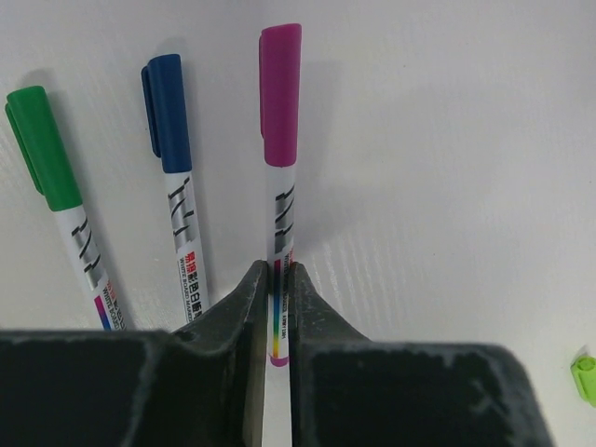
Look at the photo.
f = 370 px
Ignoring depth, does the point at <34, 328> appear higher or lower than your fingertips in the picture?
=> Lower.
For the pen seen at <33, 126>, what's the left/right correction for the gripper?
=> 9.0 centimetres to the left.
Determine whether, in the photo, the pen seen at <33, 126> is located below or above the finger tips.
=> Above.
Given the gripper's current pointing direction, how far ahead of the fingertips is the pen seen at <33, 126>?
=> ~2.1 centimetres.
